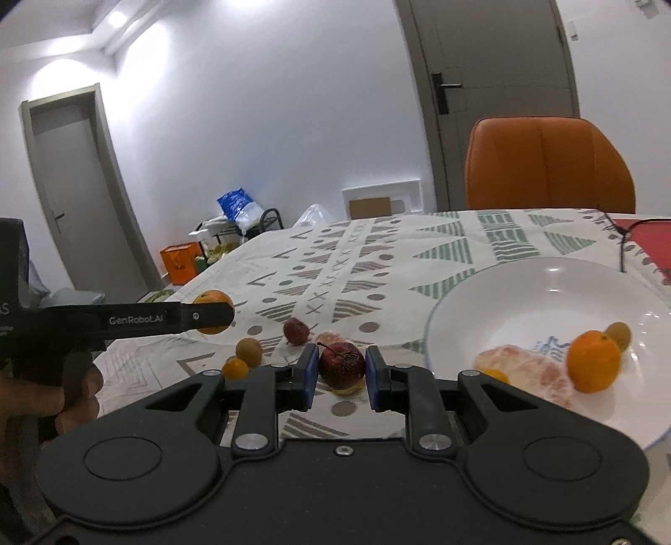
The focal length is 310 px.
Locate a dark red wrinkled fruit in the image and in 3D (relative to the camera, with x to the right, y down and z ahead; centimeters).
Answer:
[342,365], at (-0.1, 3.4, 11.8)

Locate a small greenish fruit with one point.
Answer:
[619, 334]

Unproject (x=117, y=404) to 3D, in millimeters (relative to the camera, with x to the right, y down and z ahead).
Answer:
(-233, 131, 238)

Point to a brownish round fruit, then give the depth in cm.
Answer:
(248,348), 26.4 cm

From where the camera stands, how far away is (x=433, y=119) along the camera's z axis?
1.43 metres

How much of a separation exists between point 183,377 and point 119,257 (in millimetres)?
2619

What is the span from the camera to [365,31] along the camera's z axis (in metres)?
1.27

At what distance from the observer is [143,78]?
1.70m

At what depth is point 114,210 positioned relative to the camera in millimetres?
2103

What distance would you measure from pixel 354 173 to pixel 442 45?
88.9cm

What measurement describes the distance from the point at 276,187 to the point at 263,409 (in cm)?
197.4

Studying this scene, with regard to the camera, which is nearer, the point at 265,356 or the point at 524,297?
the point at 524,297

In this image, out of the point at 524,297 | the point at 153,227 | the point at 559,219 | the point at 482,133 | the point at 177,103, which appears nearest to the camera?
the point at 524,297

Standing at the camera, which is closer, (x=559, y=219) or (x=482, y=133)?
(x=559, y=219)

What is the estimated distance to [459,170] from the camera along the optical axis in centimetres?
151.9

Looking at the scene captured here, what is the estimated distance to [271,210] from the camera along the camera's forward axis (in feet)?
6.26

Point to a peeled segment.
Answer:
(331,337)

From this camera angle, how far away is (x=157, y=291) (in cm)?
247.5

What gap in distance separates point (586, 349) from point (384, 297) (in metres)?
0.20

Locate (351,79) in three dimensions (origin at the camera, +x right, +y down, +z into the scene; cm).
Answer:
(3.6, -106.1, 144.5)

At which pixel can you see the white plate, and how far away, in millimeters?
(545,276), 236 millimeters

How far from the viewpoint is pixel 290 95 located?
157.4 cm

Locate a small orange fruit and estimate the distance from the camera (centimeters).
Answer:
(235, 369), 24.5 centimeters
